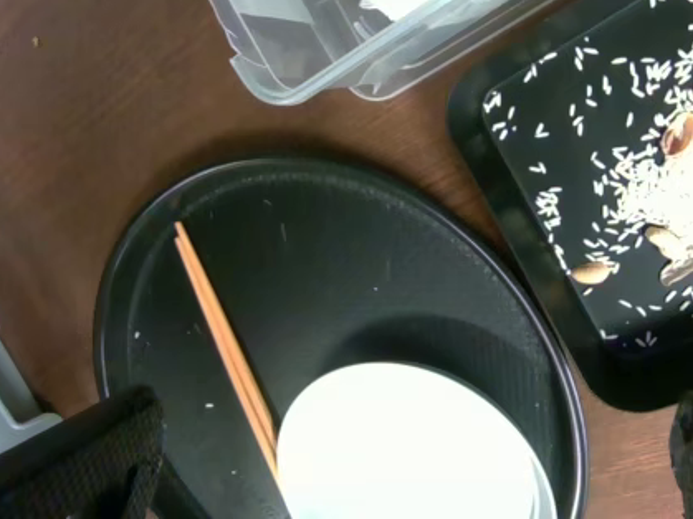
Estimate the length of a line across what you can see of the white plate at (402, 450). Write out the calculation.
Actual size ~ 16.5 cm
Edges: (278, 441), (525, 441)
Apparent size = 525 - 278 = 247 px
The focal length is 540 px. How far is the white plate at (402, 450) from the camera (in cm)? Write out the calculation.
Distance from the camera = focal length * actual size / apparent size = 540 * 16.5 / 247 = 36.1 cm
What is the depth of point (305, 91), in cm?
21.1
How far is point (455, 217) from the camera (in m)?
0.306
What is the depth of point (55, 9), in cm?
37.8
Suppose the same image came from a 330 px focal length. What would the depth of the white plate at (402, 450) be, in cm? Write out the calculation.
Distance from the camera = focal length * actual size / apparent size = 330 * 16.5 / 247 = 22.0 cm
